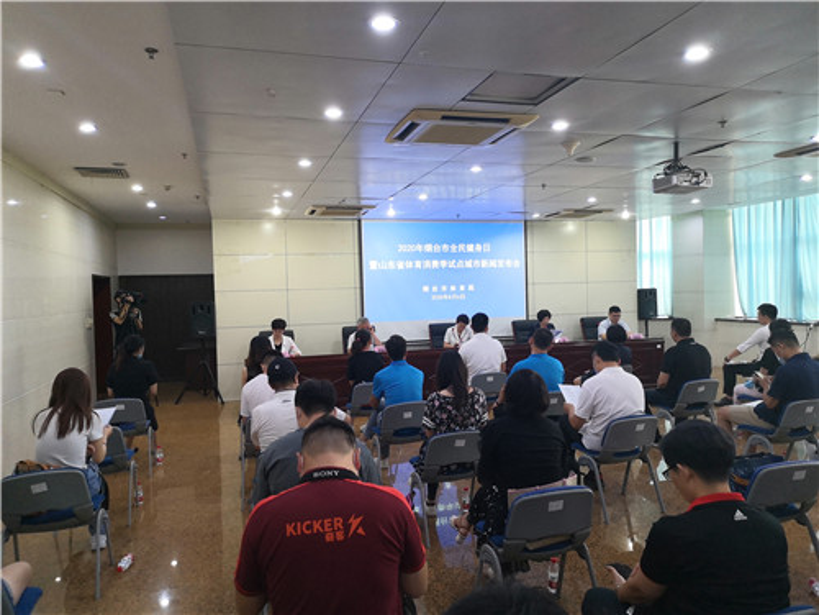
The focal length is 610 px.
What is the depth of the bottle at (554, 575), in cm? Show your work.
Opposite edges: (554, 557), (552, 593)
True size ≈ 19.6 cm
Apparent size = √((554 - 552)² + (593 - 557)²) = 36 px
Depth = focal length × true size / apparent size = 610 × 19.6 / 36 = 332.1 cm
